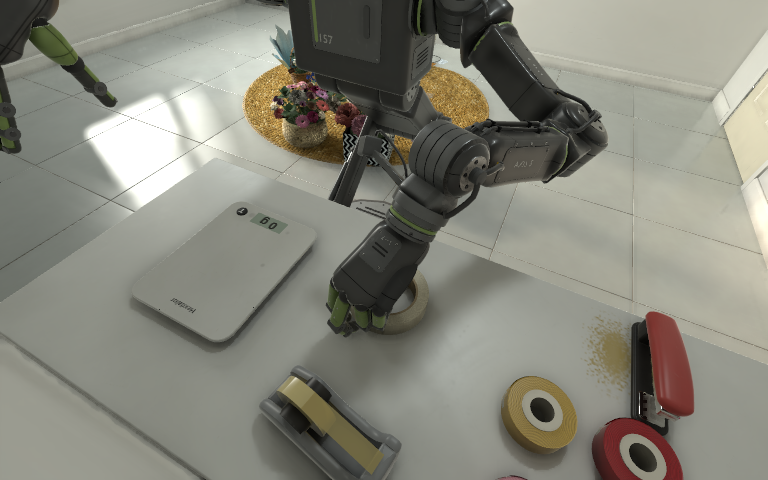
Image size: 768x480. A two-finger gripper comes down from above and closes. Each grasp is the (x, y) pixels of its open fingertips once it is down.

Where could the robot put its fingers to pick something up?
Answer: [[505, 382], [568, 454]]

